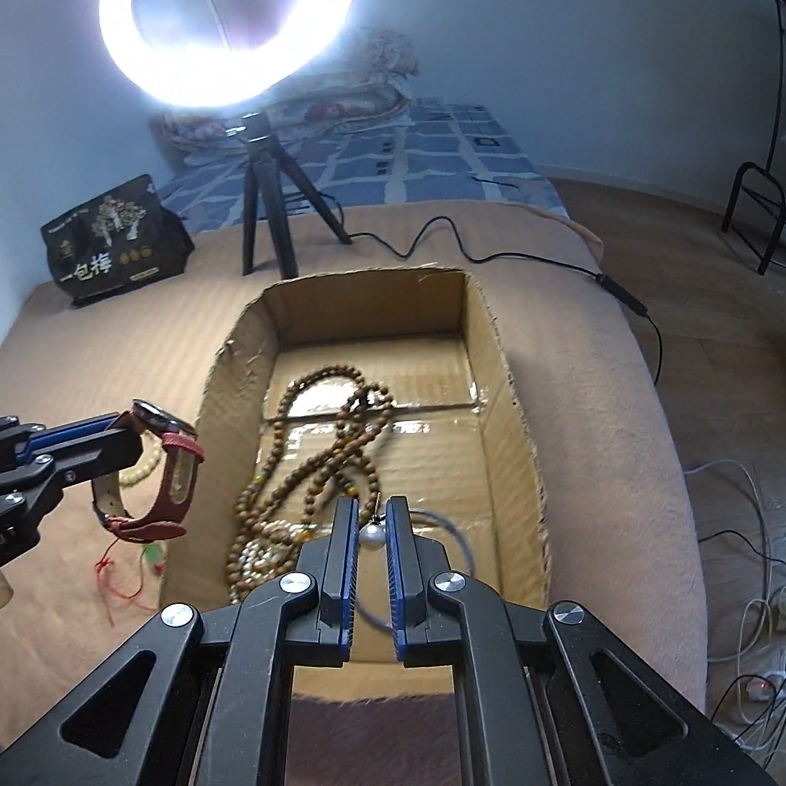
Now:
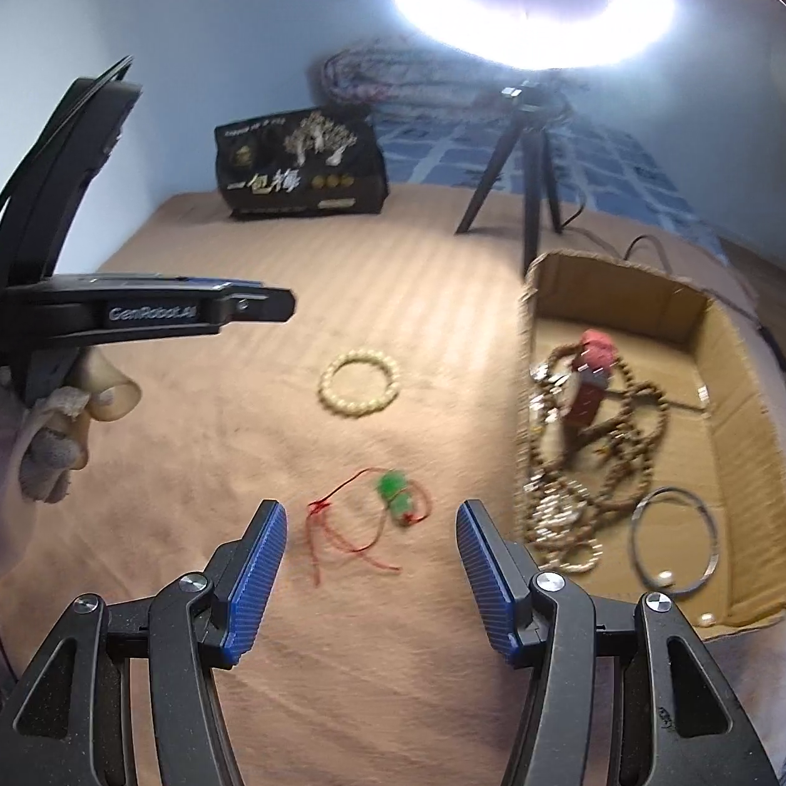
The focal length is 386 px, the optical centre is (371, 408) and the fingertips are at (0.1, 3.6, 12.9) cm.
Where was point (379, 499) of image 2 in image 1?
[142, 553]
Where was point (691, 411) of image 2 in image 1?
[455, 410]
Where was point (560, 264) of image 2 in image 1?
[282, 293]
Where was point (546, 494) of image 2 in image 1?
[252, 537]
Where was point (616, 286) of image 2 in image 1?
[352, 295]
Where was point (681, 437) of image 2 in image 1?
[435, 445]
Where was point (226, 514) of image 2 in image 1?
[62, 577]
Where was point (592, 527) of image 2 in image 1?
[294, 565]
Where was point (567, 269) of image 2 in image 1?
[293, 295]
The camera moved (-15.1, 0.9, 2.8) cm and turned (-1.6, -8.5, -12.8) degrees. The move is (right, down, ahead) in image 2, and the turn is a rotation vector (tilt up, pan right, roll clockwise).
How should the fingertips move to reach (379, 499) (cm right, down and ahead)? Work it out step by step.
Same point in image 1: (142, 553)
Lens distortion: too large to triangulate
Depth by eye ≈ 22.4 cm
Right of the camera = (x − centre x) × depth / focal length = (379 − 371) × 22.4 / 386 = 0.5 cm
Down from the camera = (y − centre y) × depth / focal length = (499 − 408) × 22.4 / 386 = 5.3 cm
From the fingertips = (right, down, depth) − fingertips = (0.5, 5.3, 22.4) − (0.1, 3.6, 12.9) = (0.4, 1.7, 9.5) cm
Between the fingers? no
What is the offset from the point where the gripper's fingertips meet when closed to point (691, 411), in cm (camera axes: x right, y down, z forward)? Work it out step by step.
Same point in image 1: (455, 410)
Lens distortion: too large to triangulate
Depth by eye ≈ 21.9 cm
Right of the camera ≈ 24.4 cm
Down from the camera ≈ 0.2 cm
From the fingertips = (right, down, depth) − fingertips = (24.4, 0.2, 21.9) − (0.1, 3.6, 12.9) = (24.3, -3.4, 9.0) cm
Between the fingers? no
